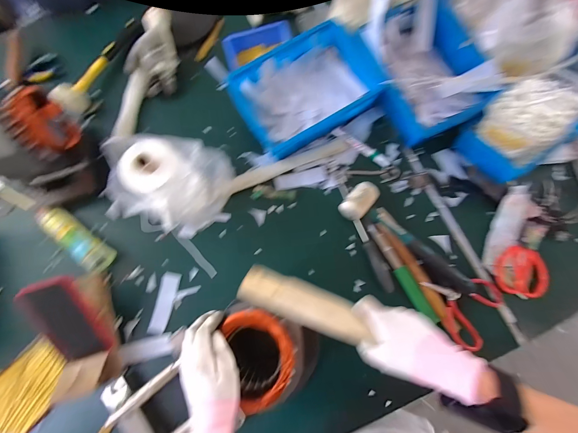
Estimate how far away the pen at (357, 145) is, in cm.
56.9
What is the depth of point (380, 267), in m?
0.50
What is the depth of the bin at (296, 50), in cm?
56.0
